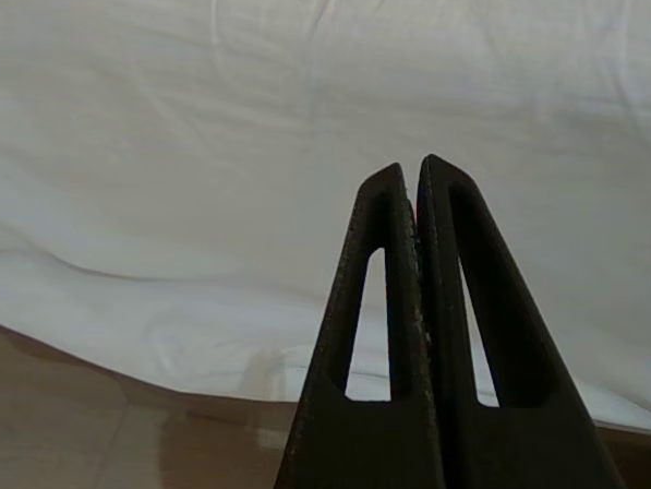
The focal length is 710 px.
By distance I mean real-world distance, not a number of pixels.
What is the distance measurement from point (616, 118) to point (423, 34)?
9.5 centimetres

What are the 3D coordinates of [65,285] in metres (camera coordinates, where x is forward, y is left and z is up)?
(0.496, 0.177, -0.028)

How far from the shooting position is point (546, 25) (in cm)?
31.1

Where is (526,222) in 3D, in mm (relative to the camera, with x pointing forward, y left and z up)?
(365, -104, 12)

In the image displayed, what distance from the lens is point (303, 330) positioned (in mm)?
474

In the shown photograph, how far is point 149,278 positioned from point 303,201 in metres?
0.15

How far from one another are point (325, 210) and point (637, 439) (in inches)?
9.73

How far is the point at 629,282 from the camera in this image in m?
0.38

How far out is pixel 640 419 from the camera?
0.44 m

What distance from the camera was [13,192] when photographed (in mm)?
443

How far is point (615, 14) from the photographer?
0.31 metres

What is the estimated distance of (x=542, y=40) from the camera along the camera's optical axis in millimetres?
311

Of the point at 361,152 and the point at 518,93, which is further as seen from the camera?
the point at 361,152

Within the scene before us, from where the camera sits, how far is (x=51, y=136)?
0.41 metres

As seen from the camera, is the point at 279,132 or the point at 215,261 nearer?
the point at 279,132

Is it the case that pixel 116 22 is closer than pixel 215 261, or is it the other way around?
pixel 116 22

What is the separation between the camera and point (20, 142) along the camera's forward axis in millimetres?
415

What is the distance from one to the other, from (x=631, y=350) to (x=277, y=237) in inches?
8.57

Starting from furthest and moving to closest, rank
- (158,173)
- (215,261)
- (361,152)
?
(215,261), (158,173), (361,152)

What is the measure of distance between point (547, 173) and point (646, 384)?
167 mm

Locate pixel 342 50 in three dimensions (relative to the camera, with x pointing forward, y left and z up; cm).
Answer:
(32.6, -0.8, 8.9)

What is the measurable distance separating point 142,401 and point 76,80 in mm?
506

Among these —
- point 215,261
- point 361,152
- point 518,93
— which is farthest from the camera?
point 215,261
